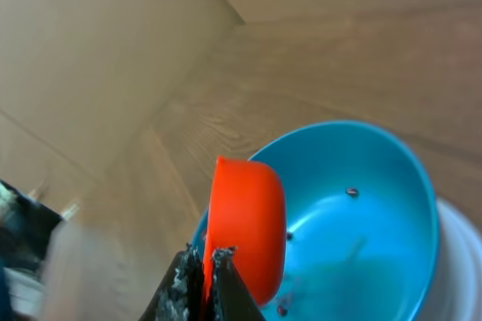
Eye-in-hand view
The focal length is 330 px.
the orange scoop @ (x=247, y=223) along-axis offset from the jaw tips - 2 centimetres
TCP to the bowl @ (x=363, y=228) along tool axis - 12 centimetres
the bowl @ (x=363, y=228) offset from gripper (L/R) - 10 centimetres to the right
